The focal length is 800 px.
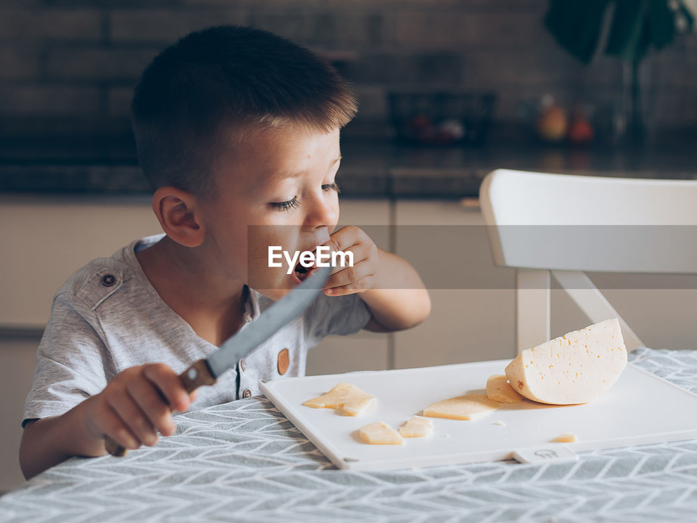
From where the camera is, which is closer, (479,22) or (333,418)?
(333,418)

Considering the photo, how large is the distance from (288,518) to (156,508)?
8cm

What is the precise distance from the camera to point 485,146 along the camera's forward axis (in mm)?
1753

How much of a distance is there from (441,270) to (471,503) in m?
0.96

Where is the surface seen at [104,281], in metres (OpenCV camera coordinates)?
(-0.25, 0.02, 0.82)

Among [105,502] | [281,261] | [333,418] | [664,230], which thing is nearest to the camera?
[105,502]

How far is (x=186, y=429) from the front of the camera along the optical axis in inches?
22.7

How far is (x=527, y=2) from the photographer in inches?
72.8

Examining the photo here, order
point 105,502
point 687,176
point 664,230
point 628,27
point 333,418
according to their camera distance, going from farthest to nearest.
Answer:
point 628,27 → point 687,176 → point 664,230 → point 333,418 → point 105,502

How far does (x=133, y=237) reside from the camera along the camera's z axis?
4.63ft

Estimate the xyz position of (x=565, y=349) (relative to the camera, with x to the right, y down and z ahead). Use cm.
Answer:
(17, 7, 61)

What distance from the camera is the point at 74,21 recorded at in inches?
76.2

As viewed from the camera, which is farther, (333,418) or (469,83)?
(469,83)

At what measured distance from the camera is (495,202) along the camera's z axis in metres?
0.92

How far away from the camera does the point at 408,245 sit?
138cm

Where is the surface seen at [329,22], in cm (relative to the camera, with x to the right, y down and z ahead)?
(-4, -56, 189)

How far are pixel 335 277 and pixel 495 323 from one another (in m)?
0.66

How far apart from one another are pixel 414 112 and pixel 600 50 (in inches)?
18.0

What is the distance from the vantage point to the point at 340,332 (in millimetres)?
1051

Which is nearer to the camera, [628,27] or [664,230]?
[664,230]

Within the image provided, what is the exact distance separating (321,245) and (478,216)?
63cm

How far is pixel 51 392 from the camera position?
694 millimetres

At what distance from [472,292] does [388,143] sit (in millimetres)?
543
